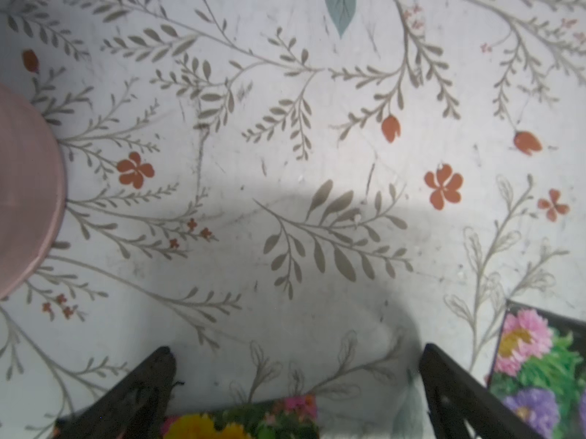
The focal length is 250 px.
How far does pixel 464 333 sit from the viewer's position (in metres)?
0.10

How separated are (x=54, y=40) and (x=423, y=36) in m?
0.16

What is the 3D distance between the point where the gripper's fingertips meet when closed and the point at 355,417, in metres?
0.03

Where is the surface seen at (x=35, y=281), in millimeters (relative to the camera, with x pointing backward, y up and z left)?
(-100, -24, 105)

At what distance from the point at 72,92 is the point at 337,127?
0.11 m

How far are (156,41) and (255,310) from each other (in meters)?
0.11

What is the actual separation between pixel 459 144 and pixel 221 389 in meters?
0.14

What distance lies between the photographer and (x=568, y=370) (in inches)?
3.86

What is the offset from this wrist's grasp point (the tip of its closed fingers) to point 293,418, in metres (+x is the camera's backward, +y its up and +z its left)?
(-0.002, -0.023, 0.000)

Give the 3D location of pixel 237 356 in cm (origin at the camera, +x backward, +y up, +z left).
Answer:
(-9.8, -5.1, 2.2)

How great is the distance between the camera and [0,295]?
0.320 feet

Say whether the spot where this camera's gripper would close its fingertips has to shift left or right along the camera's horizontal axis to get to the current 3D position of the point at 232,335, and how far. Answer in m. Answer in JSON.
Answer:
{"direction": "left", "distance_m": 0.024}

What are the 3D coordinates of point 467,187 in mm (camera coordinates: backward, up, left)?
(-102, 12, -72)

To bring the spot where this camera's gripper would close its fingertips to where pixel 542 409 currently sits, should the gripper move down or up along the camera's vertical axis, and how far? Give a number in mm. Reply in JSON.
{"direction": "down", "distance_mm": 20}

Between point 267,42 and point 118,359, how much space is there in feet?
0.45

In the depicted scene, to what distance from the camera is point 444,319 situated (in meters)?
0.10

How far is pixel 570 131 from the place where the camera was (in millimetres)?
103

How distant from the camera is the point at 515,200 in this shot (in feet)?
0.33

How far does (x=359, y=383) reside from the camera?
98mm

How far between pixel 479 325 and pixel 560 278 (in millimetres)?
38

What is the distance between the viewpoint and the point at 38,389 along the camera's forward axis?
9.7 centimetres

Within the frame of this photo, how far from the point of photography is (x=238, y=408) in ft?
0.32
